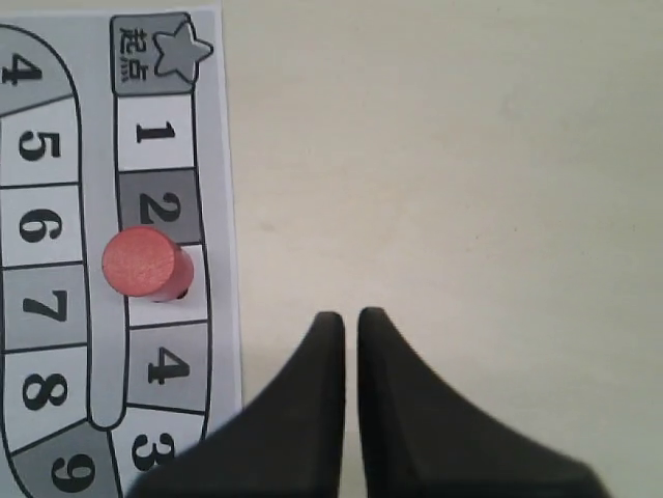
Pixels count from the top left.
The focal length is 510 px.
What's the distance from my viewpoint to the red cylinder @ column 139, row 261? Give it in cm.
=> 24.5
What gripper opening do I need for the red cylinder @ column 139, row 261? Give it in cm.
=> 3.2
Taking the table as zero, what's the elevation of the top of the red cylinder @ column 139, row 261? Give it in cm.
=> 5.6
